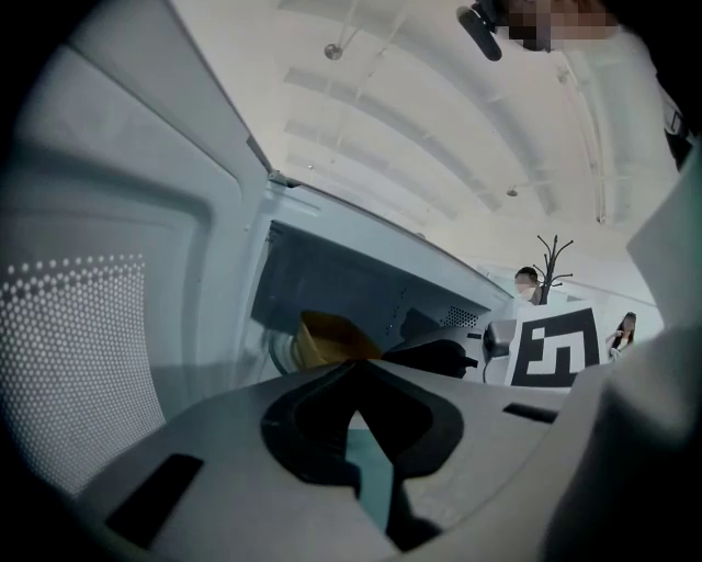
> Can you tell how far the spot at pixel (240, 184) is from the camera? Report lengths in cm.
I'd estimate 6.8 cm.
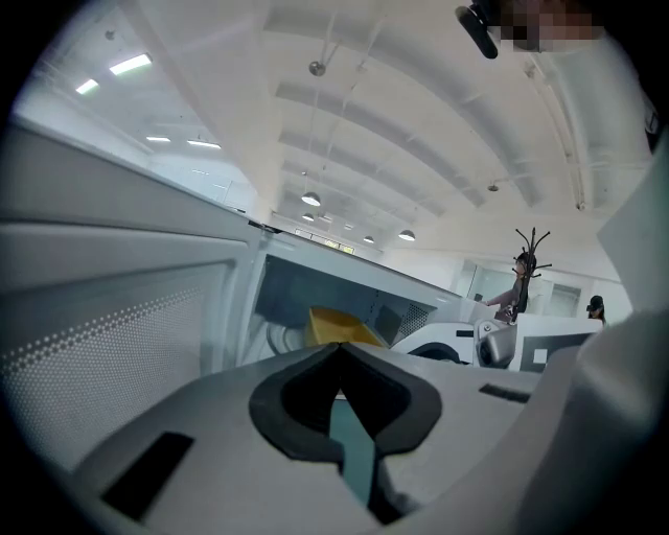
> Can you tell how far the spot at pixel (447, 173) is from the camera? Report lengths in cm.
I'd estimate 293.8 cm.
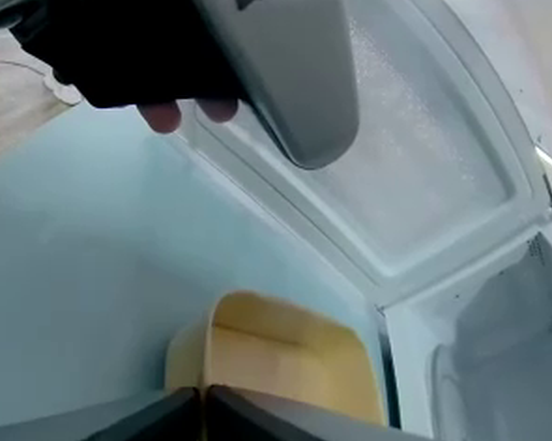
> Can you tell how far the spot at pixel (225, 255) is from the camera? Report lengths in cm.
I'd estimate 23.7 cm.
